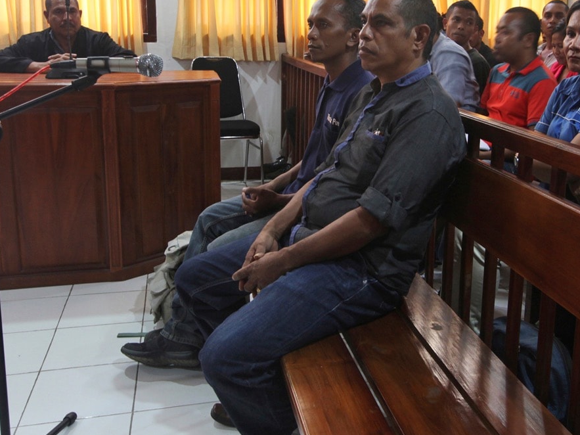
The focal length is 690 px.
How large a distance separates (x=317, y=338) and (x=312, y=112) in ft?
9.97

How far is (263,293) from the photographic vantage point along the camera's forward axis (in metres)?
1.72

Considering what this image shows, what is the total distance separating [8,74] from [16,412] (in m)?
1.95

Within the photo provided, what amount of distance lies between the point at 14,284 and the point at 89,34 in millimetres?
1926

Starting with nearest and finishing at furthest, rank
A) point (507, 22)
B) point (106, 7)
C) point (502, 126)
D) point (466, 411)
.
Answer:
1. point (466, 411)
2. point (502, 126)
3. point (507, 22)
4. point (106, 7)

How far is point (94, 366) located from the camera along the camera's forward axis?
2516 mm

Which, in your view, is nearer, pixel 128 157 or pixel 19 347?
pixel 19 347

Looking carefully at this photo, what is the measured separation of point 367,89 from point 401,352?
859mm

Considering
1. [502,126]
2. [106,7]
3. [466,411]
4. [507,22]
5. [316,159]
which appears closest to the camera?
[466,411]

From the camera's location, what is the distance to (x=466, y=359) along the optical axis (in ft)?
5.21

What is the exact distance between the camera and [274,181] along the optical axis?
2.67 meters

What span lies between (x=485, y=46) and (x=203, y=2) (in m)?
2.22

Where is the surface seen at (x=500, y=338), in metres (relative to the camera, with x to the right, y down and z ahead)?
(0.58, 0.33, 1.87)

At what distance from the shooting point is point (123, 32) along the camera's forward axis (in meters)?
5.34

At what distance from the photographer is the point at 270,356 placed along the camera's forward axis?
1.63 meters

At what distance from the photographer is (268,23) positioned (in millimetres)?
5617

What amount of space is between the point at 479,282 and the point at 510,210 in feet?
3.67

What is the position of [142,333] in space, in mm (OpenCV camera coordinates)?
(-583, 459, 2761)

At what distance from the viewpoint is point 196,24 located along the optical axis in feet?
18.1

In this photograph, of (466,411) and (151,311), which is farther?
(151,311)

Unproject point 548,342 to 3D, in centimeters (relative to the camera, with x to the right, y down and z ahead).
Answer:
(56, 27, 147)

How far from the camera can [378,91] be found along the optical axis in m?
2.01

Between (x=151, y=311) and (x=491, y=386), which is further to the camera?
(x=151, y=311)
